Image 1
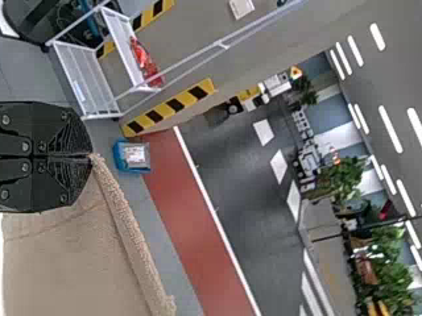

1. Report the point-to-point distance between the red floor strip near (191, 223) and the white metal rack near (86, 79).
1.48 m
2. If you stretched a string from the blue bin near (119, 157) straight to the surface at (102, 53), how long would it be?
0.81 m
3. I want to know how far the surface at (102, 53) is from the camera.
2.07 m
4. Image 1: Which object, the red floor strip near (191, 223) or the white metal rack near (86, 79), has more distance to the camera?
the red floor strip
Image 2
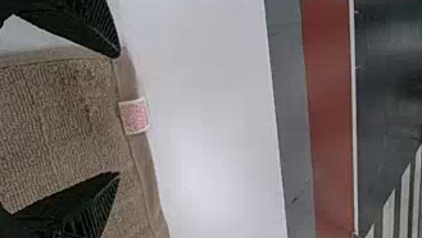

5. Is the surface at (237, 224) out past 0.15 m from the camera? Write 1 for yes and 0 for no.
1
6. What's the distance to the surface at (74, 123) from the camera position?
0.20 m
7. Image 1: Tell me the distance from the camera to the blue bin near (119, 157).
1.94 m
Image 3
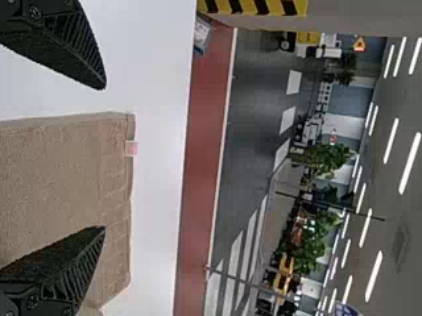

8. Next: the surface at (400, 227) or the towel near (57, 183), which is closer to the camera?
the towel near (57, 183)
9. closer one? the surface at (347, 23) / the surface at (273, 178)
the surface at (347, 23)
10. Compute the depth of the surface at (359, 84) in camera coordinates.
12.20 m
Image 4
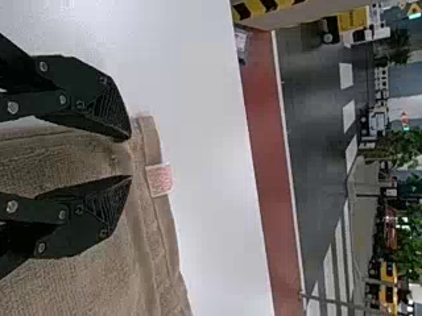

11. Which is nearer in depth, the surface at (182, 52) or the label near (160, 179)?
the label near (160, 179)
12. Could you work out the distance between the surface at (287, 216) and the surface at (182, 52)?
2.82 m
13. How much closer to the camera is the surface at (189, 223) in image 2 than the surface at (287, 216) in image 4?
2.60 m
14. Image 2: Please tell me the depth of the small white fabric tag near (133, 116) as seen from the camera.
0.22 m
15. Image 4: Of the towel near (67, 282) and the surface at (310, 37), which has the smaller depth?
the towel near (67, 282)
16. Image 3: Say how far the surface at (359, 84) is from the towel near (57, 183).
13.96 m
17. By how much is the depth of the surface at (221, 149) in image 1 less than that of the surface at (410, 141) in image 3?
1.79 m
